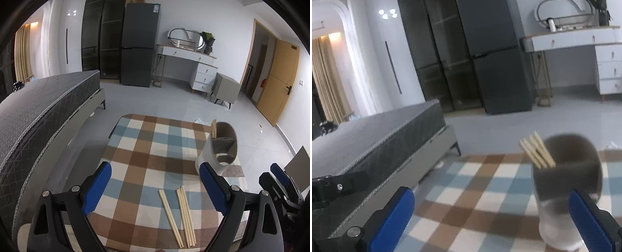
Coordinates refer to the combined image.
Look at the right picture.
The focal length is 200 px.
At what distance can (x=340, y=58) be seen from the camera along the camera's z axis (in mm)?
3502

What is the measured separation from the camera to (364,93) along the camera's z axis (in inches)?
105.97

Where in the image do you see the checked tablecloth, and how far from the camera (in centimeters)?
(474, 199), 48.4 centimeters

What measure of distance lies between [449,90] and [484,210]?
197.0cm

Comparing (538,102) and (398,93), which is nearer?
(538,102)

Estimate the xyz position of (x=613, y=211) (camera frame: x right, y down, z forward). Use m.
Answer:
(0.287, 0.171, 0.295)

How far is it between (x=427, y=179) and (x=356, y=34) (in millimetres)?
2318

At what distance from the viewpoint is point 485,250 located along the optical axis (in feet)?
1.083

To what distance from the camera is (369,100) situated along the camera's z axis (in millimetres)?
2666

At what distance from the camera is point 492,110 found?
204.8 centimetres

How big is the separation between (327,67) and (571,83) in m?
4.586

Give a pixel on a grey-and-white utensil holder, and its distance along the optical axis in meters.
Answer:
(565, 176), 0.278 meters

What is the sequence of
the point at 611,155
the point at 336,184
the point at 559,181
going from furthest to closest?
the point at 611,155 > the point at 559,181 > the point at 336,184

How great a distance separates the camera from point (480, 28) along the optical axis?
5.644ft

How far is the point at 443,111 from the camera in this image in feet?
8.108

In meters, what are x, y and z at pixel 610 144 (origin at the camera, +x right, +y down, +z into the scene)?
(0.881, 0.109, 1.017)

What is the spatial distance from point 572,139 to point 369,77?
9.276 ft

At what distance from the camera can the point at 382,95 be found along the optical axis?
271.1 centimetres

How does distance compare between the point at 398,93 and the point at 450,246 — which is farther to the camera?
the point at 398,93
